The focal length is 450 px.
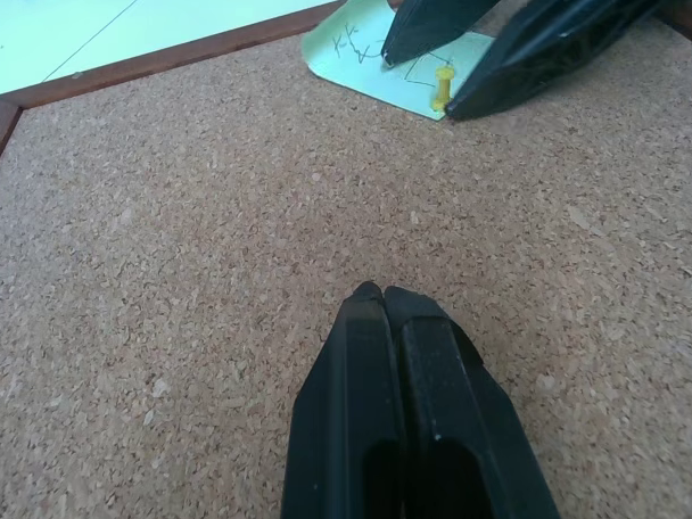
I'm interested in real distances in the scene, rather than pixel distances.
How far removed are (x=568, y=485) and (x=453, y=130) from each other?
0.104 meters

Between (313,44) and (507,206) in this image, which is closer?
(507,206)

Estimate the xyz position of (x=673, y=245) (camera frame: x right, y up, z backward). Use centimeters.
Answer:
(7.7, 0.3, -10.4)

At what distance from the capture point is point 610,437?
0.270 ft

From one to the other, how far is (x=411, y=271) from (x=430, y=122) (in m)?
0.060

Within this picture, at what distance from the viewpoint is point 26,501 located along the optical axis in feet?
0.309

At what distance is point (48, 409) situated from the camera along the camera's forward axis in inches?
4.20

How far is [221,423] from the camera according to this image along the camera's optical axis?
0.097 meters

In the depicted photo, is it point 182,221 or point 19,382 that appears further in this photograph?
point 182,221

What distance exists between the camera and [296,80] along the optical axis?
17.9cm

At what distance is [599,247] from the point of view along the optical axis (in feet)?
0.352

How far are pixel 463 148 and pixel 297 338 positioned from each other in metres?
0.077

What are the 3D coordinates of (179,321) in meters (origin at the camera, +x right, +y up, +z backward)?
(-0.043, -0.016, -0.116)

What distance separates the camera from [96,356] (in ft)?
0.373

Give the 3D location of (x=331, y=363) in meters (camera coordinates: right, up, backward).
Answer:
(-0.002, -0.017, -0.071)

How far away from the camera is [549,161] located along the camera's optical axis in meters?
0.128

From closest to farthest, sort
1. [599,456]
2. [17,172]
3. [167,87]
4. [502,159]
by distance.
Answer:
[599,456], [502,159], [17,172], [167,87]

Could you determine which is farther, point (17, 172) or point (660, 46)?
point (17, 172)

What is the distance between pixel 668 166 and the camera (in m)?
0.119

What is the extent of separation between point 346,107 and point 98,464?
0.428ft

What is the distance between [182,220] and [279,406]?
0.234ft

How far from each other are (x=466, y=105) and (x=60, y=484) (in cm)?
14.6

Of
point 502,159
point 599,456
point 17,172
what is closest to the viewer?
point 599,456
